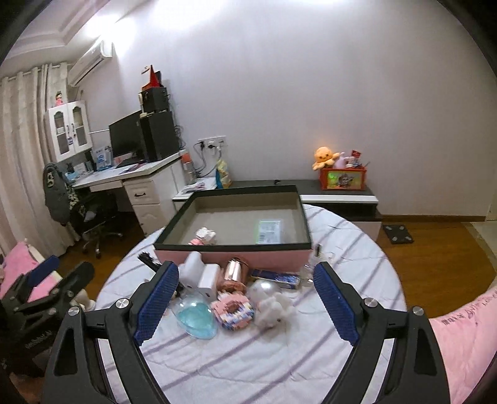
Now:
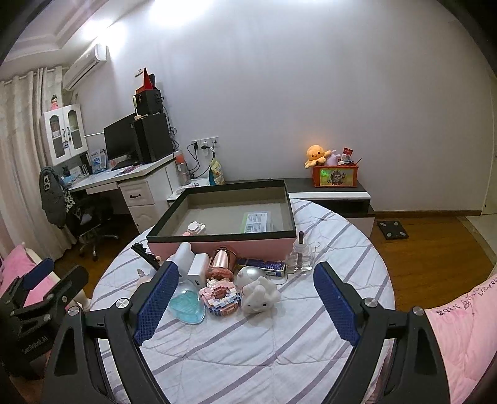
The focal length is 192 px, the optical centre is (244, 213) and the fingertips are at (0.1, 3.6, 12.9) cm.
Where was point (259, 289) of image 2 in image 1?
[276, 307]
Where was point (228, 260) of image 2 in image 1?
[241, 272]
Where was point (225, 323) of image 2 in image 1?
[237, 338]
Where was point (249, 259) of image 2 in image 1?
[262, 270]
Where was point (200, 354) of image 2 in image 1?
[212, 371]
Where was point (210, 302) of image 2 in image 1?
[222, 317]
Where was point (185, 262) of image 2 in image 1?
[195, 273]
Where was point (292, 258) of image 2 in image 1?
[306, 270]
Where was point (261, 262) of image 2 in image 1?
[275, 274]
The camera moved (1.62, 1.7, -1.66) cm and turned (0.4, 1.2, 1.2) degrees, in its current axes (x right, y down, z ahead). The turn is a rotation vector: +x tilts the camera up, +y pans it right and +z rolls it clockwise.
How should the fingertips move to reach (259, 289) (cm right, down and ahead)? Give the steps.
Match in image 1: (276, 307)
Lens distortion: too large to triangulate
Depth by eye ≈ 22.2 cm
Right of the camera ≈ 1.8 cm
Down from the camera ≈ 9.4 cm
From the fingertips = (right, down, depth) - fingertips = (1.8, 9.4, 22.2) - (0.1, 3.6, 12.9) = (1.7, 5.8, 9.3) cm
Between the fingers? no
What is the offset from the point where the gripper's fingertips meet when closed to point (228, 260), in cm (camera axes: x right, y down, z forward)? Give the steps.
Match in image 1: (241, 272)
Lens distortion: small
With the camera's turn undone = (241, 272) rotated by (-0.4, -1.2, -1.2) degrees = (238, 274)
Parallax in y = 274 - 260 = 14 px
Pixels from centre = 274 - 213 = 61 px
Depth = (focal length * move down - pixels from centre * move ahead) / parallax = (192 * 1.7 - 61 * (-1.66)) / 14 = (326.4 - (-101.26)) / 14 = 427.66 / 14 = 30.5 cm
Right of the camera ≈ -2.7 cm
Down from the camera ≈ 7.7 cm
From the fingertips = (right, down, depth) - fingertips = (-2.7, 7.7, 30.5) - (0.1, 3.6, 12.9) = (-2.8, 4.1, 17.6) cm
Between the fingers? no
